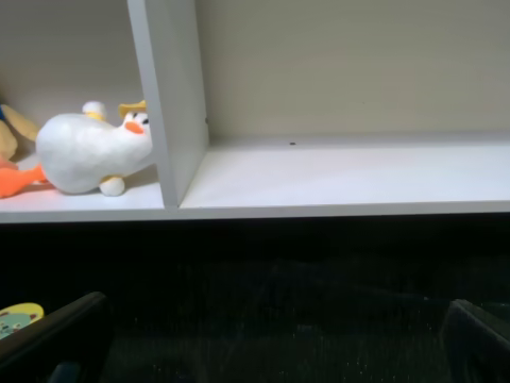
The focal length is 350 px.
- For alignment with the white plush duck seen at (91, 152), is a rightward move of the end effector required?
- no
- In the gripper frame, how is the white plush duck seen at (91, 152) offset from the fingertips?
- 0.175 metres left; 0.043 metres down; 0.222 metres forward
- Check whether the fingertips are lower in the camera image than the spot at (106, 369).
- no
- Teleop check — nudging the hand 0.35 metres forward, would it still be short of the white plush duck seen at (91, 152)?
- no
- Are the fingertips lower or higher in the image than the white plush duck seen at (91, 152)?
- lower
